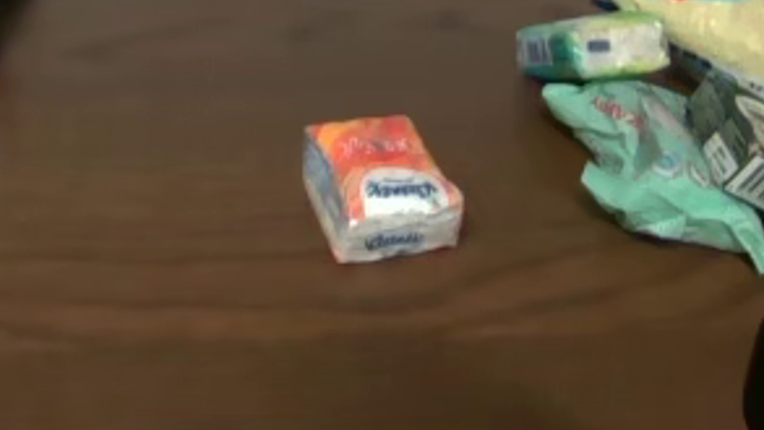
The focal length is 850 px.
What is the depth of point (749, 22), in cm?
40.9
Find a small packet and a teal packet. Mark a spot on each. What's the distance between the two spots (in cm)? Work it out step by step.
Small packet: at (387, 199), depth ≈ 35.2 cm
Teal packet: at (647, 181), depth ≈ 36.5 cm
Gap in the image plane ≈ 11.5 cm
Depth gap = 36.5 - 35.2 = 1.3 cm
Total distance = sqrt(gap in the image plane^2 + depth gap^2) = sqrt(11.5^2 + 1.3^2) = 11.6 cm
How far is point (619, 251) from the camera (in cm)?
35.7
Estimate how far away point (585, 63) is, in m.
0.437
